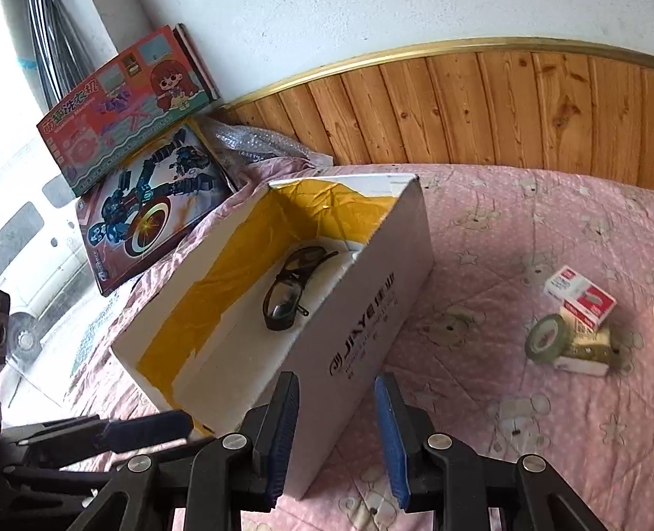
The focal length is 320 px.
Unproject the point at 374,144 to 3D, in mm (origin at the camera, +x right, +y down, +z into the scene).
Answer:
(97, -257, 635)

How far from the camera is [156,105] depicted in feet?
2.322

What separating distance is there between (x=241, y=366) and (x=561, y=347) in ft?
1.108

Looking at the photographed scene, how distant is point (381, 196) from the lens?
35.1 cm

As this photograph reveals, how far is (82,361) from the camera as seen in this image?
0.524 m

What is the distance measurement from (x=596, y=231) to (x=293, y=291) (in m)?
0.419

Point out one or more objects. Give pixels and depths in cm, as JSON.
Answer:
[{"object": "tape roll", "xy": [547, 339], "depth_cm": 22.0}, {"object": "box", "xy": [362, 321], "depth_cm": 24.7}]

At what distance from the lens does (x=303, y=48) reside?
0.554 metres

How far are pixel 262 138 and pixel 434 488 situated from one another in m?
0.802

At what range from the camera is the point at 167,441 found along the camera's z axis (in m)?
0.147

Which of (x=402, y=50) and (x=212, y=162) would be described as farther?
(x=212, y=162)

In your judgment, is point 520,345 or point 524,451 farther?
point 520,345

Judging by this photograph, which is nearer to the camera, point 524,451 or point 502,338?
point 524,451

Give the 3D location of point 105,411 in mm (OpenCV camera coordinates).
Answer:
(-360, 222, 382)

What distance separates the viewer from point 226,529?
0.146ft

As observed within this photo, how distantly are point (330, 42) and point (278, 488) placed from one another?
0.670m

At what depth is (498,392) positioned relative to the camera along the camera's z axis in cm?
22.7

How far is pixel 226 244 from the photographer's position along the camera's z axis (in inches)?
15.76
